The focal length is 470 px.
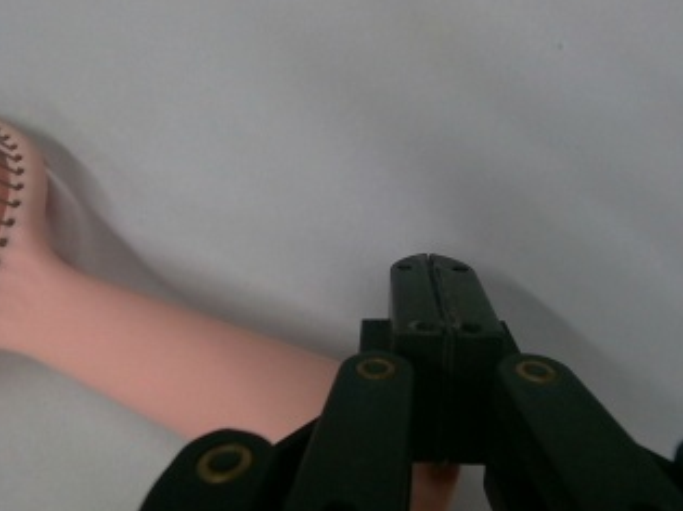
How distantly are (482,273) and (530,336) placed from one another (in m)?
0.019

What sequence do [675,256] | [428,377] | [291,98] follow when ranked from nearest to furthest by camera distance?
[428,377] < [675,256] < [291,98]

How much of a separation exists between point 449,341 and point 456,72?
8.3 cm

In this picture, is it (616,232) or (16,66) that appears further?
(16,66)

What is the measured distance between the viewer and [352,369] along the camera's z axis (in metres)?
0.069

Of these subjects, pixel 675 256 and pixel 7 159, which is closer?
pixel 675 256

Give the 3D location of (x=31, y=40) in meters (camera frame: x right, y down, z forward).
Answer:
(-0.088, -0.062, 0.142)

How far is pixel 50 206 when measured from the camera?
132 millimetres

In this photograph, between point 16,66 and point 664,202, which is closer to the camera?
point 664,202

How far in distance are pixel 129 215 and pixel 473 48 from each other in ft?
0.335

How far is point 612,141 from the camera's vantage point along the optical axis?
116mm

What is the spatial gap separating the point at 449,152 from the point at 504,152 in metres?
0.014

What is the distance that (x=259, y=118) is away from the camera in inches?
5.08

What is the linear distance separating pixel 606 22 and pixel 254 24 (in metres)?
0.097

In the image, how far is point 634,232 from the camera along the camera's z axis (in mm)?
110

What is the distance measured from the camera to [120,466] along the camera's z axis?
0.110 meters

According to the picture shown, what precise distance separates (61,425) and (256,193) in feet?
0.249

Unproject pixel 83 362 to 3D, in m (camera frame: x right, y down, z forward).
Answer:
(-0.054, 0.023, 0.104)

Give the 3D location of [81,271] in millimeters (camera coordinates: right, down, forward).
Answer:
(-67, 4, 127)

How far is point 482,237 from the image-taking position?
0.378 feet

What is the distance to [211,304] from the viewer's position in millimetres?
121

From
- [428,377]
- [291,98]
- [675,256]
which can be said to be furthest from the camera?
[291,98]

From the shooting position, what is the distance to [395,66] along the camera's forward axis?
0.417 feet
